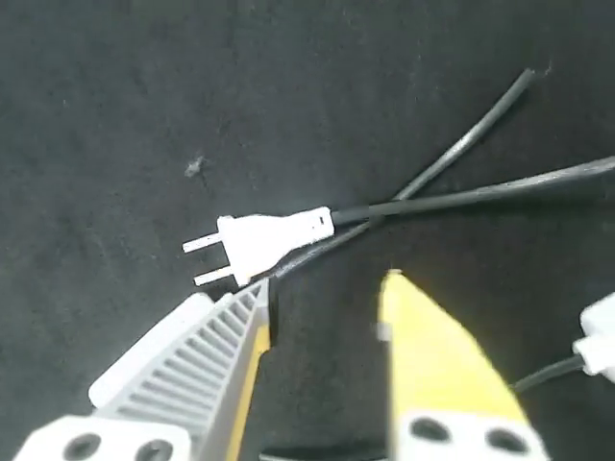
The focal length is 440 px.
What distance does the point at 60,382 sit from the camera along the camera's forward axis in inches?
6.58

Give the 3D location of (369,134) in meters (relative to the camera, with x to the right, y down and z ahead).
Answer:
(0.027, -0.034, 0.163)

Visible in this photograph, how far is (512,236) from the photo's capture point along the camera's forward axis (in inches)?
6.51

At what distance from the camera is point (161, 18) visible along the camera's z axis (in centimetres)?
16.2

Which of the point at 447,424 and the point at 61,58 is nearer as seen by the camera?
the point at 447,424

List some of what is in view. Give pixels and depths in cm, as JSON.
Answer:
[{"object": "plug", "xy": [264, 240], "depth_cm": 15.3}]

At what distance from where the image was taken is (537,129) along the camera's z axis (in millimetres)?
164

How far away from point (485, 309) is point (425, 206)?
0.149ft

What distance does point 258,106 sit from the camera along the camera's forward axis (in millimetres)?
163

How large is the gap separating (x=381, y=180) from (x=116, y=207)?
10.0 centimetres

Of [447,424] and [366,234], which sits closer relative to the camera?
[447,424]

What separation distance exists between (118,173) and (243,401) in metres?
0.103

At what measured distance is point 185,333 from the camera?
0.103 metres

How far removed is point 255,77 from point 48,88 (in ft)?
0.252

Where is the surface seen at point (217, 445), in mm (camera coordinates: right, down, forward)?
(-15, 40, 81)

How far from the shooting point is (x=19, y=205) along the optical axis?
0.164m

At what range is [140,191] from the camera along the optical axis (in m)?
0.164
